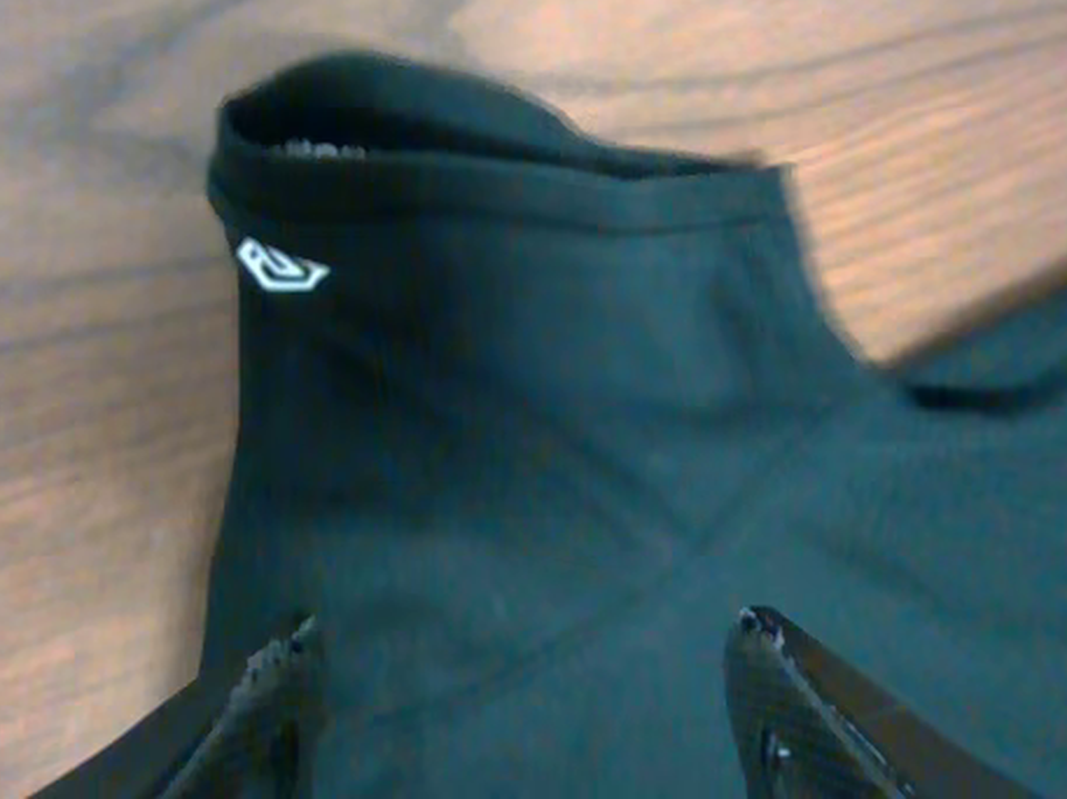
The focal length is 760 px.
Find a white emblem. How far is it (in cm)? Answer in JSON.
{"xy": [281, 272], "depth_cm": 17.8}
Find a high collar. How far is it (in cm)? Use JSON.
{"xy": [475, 157], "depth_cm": 18.9}
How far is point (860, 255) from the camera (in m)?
0.214
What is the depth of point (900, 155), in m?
0.223
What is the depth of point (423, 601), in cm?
17.1
